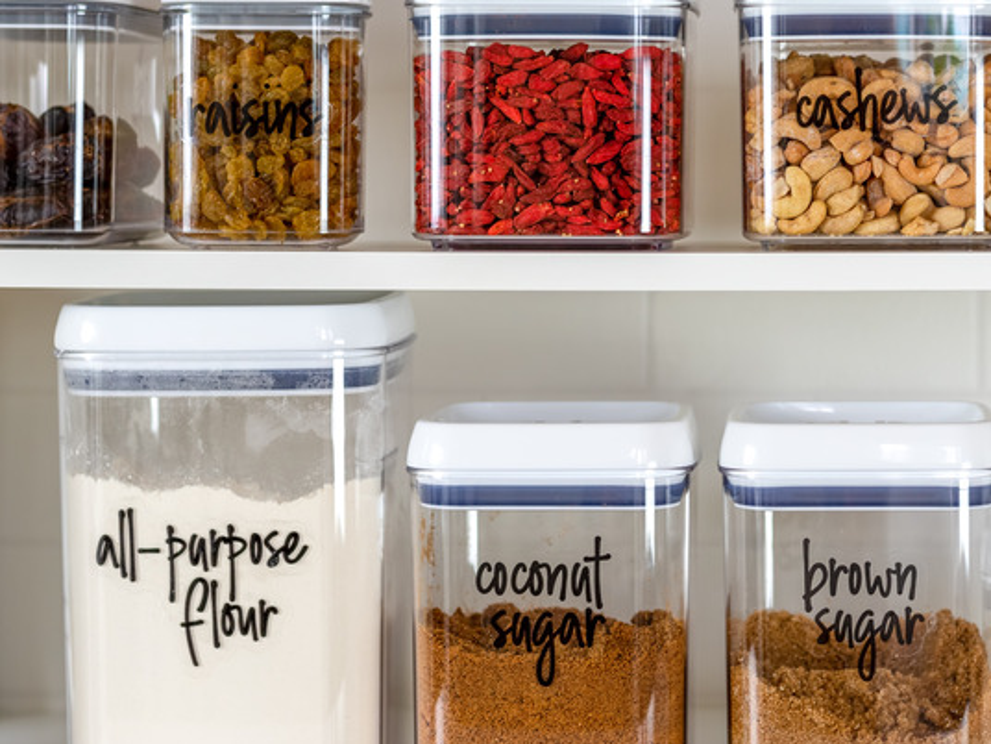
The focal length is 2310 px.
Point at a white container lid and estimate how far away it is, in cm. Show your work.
Location: (233, 322)
Opposite edges: (56, 326), (411, 319)
Size in pixels = sqrt((411 - 56)^2 + (326 - 319)^2) = 355 px
Physical size: about 15.5 cm
Depth = focal length * physical size / size in pixels = 2310 * 15.5 / 355 = 100.9 cm
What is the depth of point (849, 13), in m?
1.01
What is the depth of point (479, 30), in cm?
101.4
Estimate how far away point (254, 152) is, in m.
1.01
